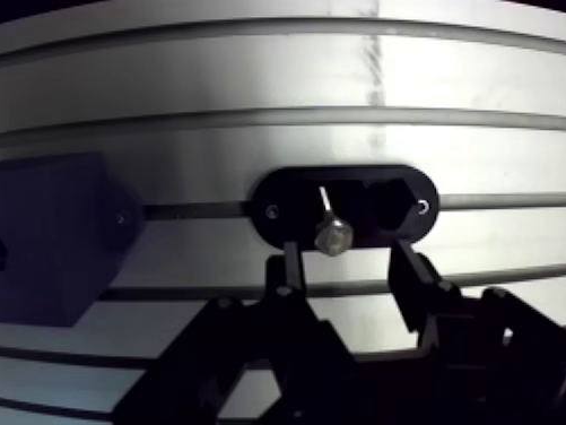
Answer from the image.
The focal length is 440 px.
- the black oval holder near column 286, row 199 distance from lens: 22.9 cm.
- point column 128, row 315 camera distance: 25.3 cm.
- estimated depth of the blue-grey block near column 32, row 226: 16.6 cm.
